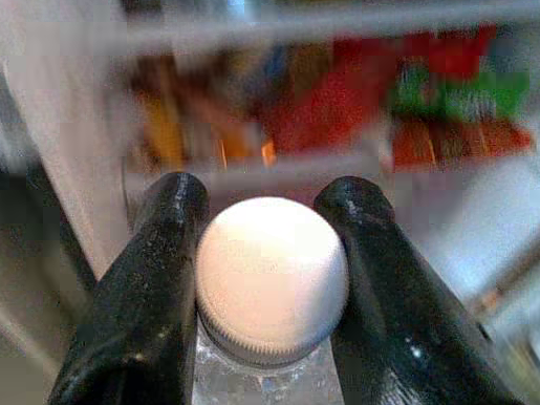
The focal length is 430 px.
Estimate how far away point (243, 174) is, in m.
0.574
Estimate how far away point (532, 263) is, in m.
0.631
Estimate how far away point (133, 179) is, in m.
0.550
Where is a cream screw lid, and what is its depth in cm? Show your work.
Position in the image: (271, 262)
Opposite edges: (272, 197), (272, 364)
Size in pixels = 364 − 197 = 167 px
Actual size ≈ 2.9 cm
Distance = focal length × actual size ÷ size in pixels = 430 × 2.9 ÷ 167 = 7.5 cm
